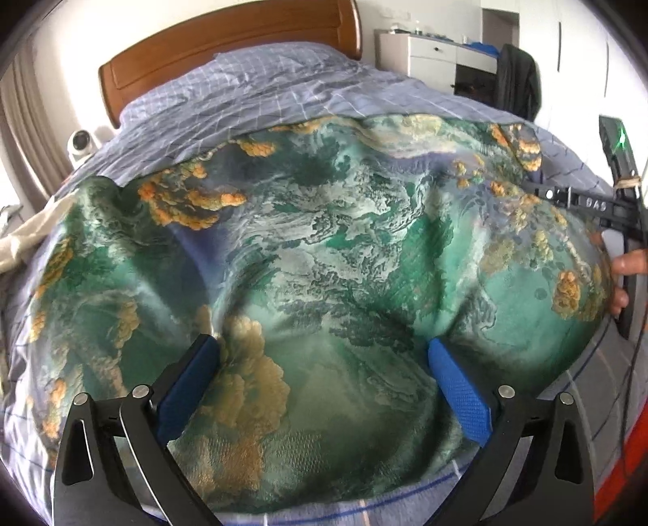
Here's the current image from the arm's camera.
Q1. Is pixel 382,240 farther from the camera than pixel 185,418, or is it the other way around?
A1. Pixel 382,240

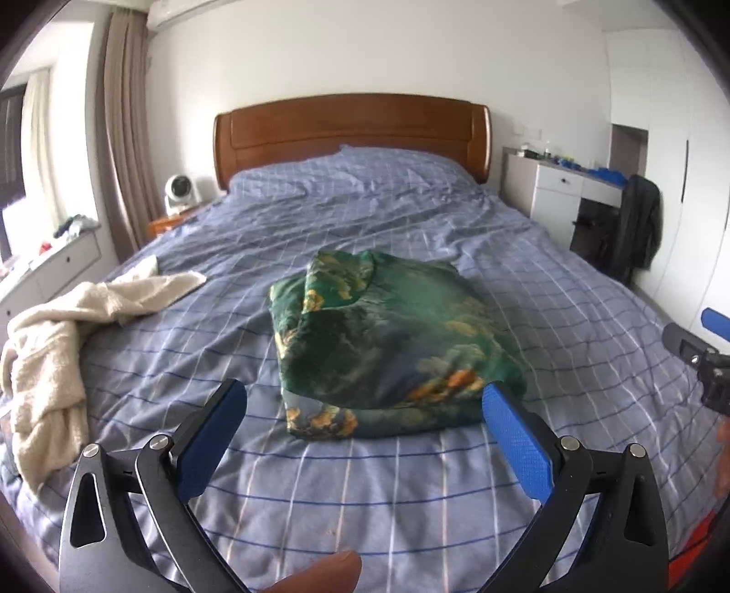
Q2. Is pixel 232,111 farther from the camera than pixel 331,520, or is it the other way around?
A2. Pixel 232,111

